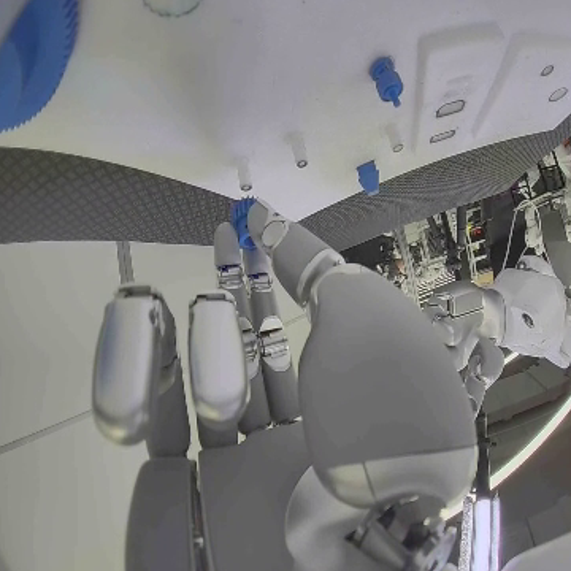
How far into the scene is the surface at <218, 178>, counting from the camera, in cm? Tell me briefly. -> Measured from the camera, the surface at <218, 178> is 16.0 centimeters away.
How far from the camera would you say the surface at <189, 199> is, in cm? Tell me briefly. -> The distance between the lens and the surface at <189, 199> is 17.8 centimeters.
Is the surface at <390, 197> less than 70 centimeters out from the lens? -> yep
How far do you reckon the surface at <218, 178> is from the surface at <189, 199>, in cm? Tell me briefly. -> The distance of the surface at <218, 178> from the surface at <189, 199> is about 3.7 centimeters.
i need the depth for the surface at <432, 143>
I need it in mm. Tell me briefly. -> The camera is separated from the surface at <432, 143> by 157 millimeters.
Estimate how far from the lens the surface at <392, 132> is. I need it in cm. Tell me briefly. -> From the lens, the surface at <392, 132> is about 14.1 centimeters away.
